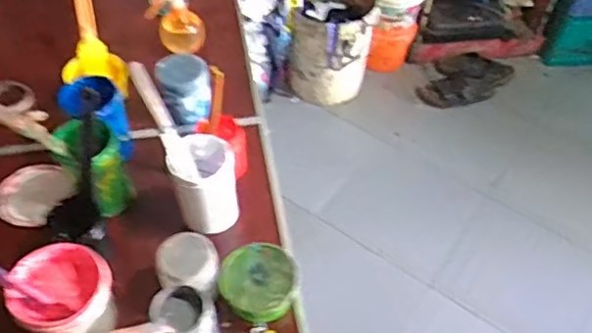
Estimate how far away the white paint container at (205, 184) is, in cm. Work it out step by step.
Edge pixels: (195, 134), (214, 234)
Physical size: about 16.8 cm
Size in pixels = sqrt((214 - 195)^2 + (234 - 134)^2) = 102 px
Focal length: about 590 px
Depth = focal length * physical size / size in pixels = 590 * 16.8 / 102 = 97.2 cm
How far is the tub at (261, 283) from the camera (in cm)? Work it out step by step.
Edge pixels: (256, 242), (256, 325)
Physical size: about 12.8 cm
Size in pixels = 325 - 242 = 83 px
Depth = focal length * physical size / size in pixels = 590 * 12.8 / 83 = 91.0 cm
